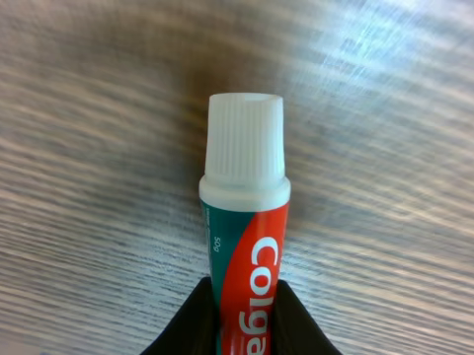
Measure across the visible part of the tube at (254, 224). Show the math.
True size ≈ 1.8 cm
Endpoints: (205, 224), (285, 224)
Size in pixels = 285 - 205 = 80 px
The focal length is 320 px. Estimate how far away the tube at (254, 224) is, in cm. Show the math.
Depth = focal length · true size / size in pixels = 320 · 1.8 / 80 = 7.2 cm
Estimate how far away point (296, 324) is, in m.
0.066
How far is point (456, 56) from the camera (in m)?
0.092
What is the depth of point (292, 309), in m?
0.073
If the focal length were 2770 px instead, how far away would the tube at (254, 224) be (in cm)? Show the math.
Depth = focal length · true size / size in pixels = 2770 · 1.8 / 80 = 62.3 cm
